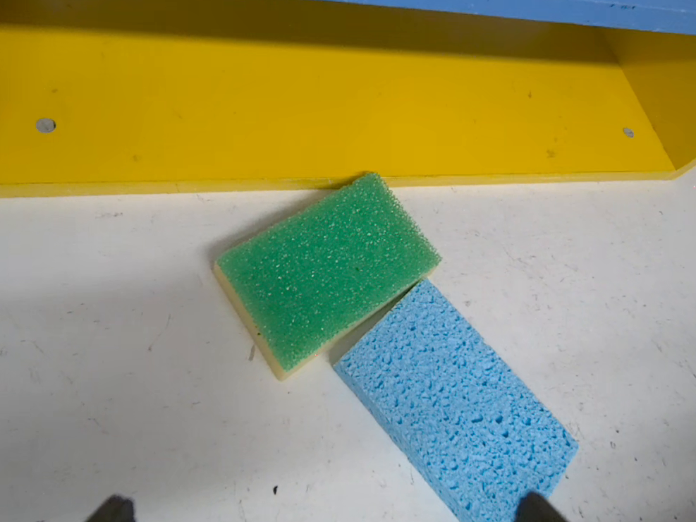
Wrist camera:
Which side of the frame, right or left, would you cut away to lose the light blue sponge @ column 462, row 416 while keeping the scourer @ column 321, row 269?
right
Sweeping a ruler's edge bottom-to-top across the picture, which object does it meet first, the light blue sponge or the scourer?
the light blue sponge
If you guide a person sharing the camera's view toward the light blue sponge by clock directions, with 12 straight ahead, is it closer to 3 o'clock or 9 o'clock?
3 o'clock
